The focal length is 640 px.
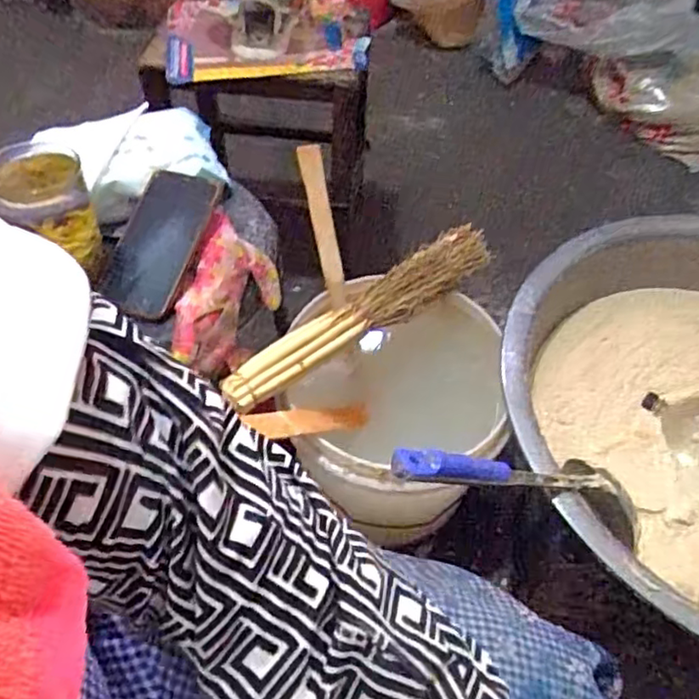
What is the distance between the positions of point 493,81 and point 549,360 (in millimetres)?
1166

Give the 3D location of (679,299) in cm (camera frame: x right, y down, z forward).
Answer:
(43.5, -6.7, 83.9)

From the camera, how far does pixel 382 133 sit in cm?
175.7

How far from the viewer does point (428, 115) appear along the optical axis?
171.7 cm

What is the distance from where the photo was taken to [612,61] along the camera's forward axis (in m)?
1.479

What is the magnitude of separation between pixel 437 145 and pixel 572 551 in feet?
4.635

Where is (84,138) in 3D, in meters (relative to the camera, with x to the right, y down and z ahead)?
(-0.271, -0.216, 0.648)

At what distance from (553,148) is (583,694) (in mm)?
1490

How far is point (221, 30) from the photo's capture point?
914 millimetres

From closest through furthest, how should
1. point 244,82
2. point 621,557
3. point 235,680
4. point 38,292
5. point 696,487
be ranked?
point 38,292
point 235,680
point 621,557
point 696,487
point 244,82

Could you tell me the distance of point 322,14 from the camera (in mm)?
1037

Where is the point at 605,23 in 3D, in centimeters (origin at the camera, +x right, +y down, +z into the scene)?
(63.1, -80.3, 153.3)

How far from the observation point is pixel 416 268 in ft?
2.308

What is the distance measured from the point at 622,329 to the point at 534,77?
100.8 centimetres

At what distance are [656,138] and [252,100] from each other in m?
1.060

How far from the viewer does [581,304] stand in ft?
2.676

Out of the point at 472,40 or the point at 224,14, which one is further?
the point at 472,40

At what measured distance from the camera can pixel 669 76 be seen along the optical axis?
1.482 m

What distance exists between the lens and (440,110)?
1.702 meters

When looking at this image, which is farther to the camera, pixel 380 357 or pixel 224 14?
pixel 224 14

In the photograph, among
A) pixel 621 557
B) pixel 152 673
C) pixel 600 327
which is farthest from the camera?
pixel 600 327

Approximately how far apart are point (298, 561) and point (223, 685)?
0.167 feet

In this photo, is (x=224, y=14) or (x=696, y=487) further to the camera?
(x=224, y=14)
